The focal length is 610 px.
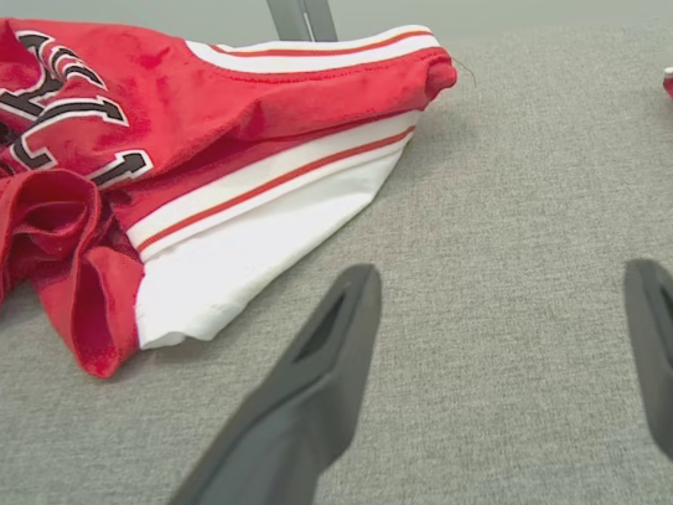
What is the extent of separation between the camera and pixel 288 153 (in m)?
0.282

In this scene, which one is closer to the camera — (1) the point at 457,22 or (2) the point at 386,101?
(2) the point at 386,101

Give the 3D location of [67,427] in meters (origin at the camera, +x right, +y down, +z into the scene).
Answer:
(-0.092, 0.061, 0.241)

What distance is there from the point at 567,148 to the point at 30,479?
25.5cm

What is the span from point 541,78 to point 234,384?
0.253 metres

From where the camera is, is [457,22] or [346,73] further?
[457,22]

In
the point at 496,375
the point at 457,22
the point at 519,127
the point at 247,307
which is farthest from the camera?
the point at 457,22

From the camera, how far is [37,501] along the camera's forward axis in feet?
0.733

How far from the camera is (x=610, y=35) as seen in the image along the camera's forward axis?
0.398 metres

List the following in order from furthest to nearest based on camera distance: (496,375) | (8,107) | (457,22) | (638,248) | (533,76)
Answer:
1. (457,22)
2. (533,76)
3. (8,107)
4. (638,248)
5. (496,375)

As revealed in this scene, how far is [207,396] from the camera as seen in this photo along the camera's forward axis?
23.2 cm

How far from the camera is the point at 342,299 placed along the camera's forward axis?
9.8 centimetres

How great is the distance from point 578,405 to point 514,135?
165 mm

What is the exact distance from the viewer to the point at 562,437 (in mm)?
182

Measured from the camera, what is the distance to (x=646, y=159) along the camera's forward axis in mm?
267

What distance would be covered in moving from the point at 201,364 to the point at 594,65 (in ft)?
0.936

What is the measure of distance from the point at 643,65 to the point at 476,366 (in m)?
0.250

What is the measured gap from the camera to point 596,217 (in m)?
0.245

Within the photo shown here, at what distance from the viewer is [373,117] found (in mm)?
291

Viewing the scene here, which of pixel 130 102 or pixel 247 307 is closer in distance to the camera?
pixel 247 307

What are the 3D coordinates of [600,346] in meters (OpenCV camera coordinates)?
(0.090, 0.033, 0.199)

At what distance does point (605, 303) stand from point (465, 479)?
82mm

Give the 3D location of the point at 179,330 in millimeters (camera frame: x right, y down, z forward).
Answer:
(-55, 28, 238)
